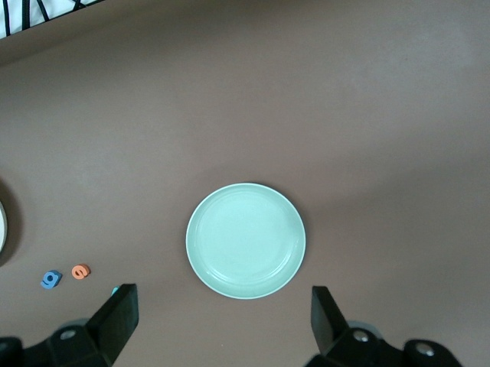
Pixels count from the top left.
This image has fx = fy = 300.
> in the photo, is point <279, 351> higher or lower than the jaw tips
Lower
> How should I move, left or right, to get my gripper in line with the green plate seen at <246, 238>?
Right
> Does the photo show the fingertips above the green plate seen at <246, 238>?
No
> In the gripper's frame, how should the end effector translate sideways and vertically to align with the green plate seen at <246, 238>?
13 mm to the right; 73 mm down
